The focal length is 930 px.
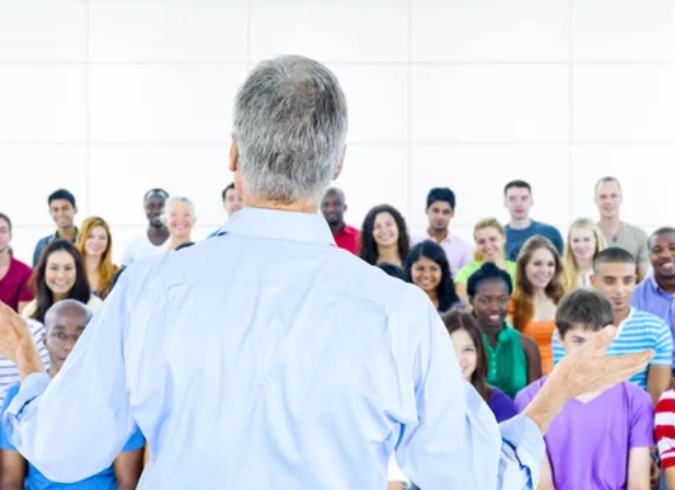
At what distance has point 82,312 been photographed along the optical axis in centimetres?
344

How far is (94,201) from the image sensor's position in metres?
8.11

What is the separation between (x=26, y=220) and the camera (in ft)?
26.6

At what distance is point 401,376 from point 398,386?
0.05ft

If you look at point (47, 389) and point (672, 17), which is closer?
point (47, 389)

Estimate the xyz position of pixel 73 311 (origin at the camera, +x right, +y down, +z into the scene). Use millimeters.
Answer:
(-971, 243, 3423)

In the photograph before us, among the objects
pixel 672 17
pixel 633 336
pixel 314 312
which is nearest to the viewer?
pixel 314 312

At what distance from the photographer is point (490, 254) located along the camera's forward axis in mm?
5706

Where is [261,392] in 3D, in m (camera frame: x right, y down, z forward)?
(-0.09, 0.18, 1.12)

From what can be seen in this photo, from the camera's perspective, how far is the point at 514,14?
8.14m

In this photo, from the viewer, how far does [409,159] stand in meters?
8.17

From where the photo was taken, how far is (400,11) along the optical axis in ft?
26.7

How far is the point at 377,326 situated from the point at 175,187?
7169 millimetres

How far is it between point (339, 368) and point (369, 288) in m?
0.11

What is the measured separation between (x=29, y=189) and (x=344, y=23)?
3083 mm

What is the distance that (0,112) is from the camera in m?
8.12

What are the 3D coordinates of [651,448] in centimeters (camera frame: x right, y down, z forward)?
(104, 67, 308)

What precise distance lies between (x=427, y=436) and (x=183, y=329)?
34 cm

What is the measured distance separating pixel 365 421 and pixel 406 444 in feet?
0.33

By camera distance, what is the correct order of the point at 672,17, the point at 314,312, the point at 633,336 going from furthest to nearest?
the point at 672,17
the point at 633,336
the point at 314,312

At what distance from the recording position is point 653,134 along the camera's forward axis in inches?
320

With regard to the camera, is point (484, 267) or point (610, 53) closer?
point (484, 267)

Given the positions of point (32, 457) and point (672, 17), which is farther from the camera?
point (672, 17)
